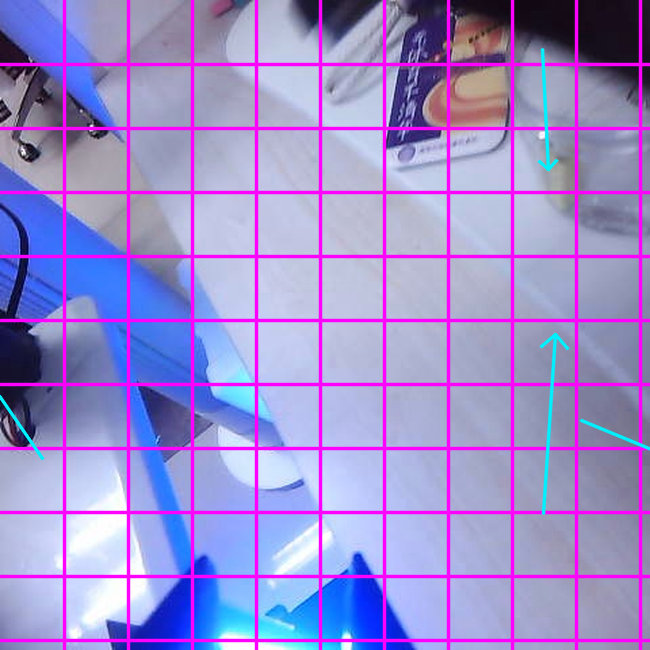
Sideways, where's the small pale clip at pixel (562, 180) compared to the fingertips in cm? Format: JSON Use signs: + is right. {"right_cm": 10.7}
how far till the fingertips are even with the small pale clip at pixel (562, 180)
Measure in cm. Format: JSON {"result_cm": 22.3}
